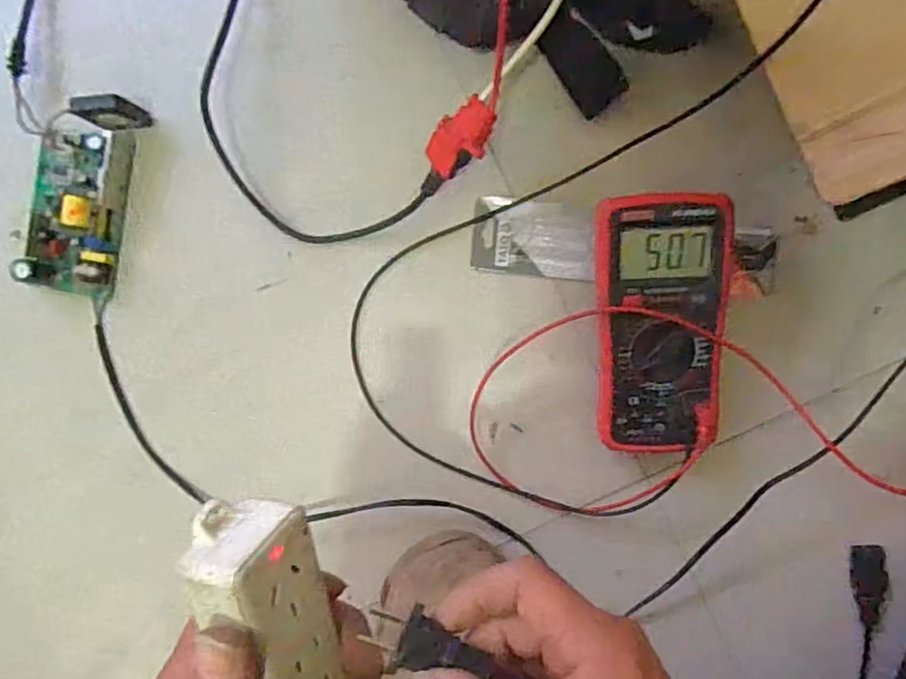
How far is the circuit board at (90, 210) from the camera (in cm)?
49.9
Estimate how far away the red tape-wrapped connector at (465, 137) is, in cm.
45.4
